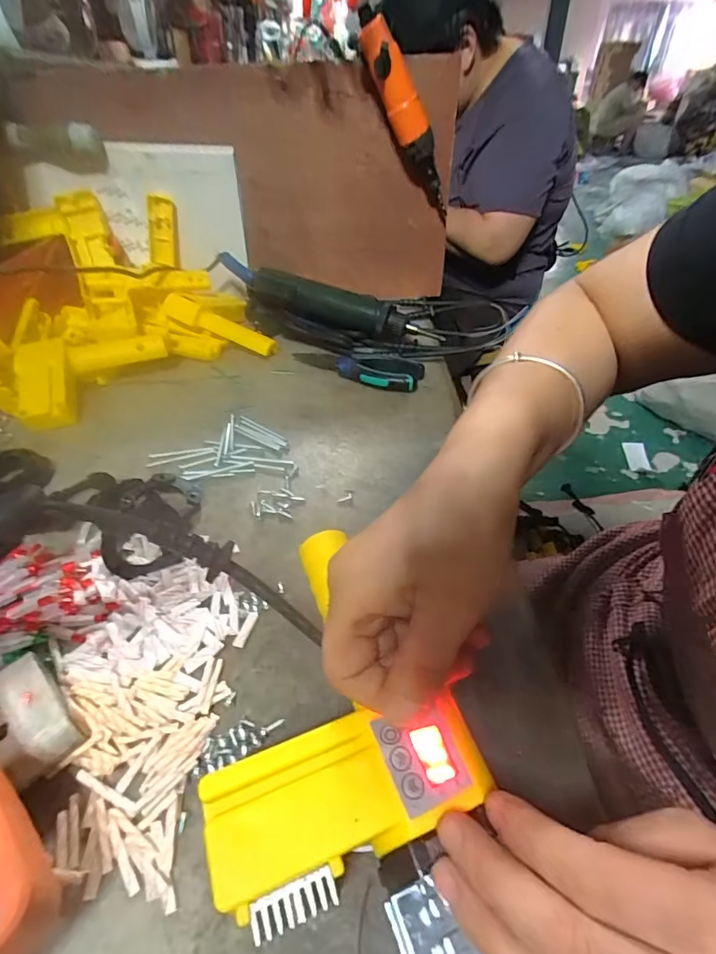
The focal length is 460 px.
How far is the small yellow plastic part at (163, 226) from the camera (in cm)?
63.3
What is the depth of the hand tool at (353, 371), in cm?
52.8
